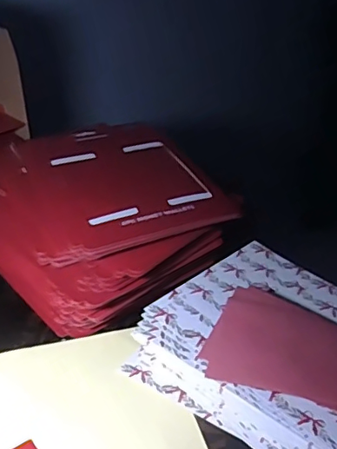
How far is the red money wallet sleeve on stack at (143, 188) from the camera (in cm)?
66.0
